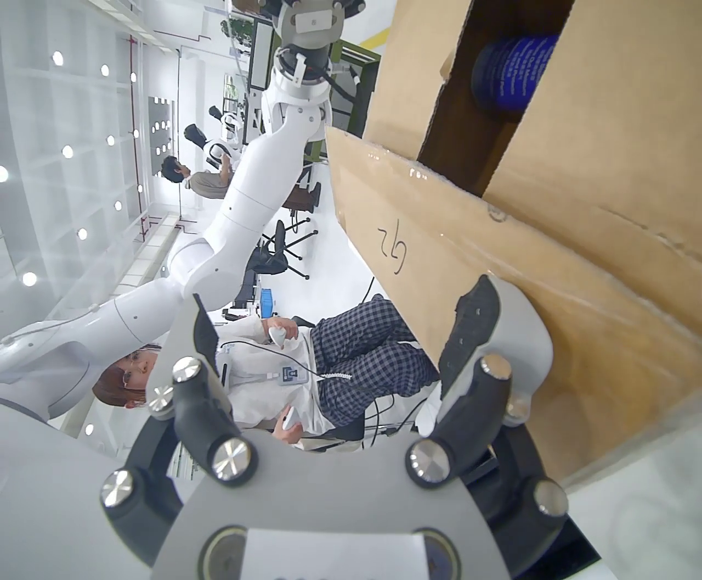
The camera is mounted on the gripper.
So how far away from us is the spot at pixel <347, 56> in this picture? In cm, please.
140.8 centimeters

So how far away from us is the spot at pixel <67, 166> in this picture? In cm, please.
395.4 centimeters

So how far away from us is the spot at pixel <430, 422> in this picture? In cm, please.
74.4 centimeters

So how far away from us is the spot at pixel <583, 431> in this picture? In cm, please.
7.9 centimeters

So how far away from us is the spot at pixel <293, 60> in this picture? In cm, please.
29.3 centimeters

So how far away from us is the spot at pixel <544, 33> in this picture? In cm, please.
20.0 centimeters

